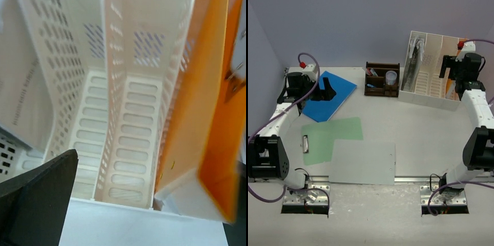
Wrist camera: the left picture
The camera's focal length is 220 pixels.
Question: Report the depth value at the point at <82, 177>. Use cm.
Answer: ~40.0 cm

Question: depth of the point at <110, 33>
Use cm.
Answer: ~24.6 cm

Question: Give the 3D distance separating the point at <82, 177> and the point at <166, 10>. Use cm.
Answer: ~29.5 cm

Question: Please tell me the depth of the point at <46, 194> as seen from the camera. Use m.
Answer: ~0.105 m

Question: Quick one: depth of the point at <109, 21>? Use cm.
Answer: ~23.2 cm

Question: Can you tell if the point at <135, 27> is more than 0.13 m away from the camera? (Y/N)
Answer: Y

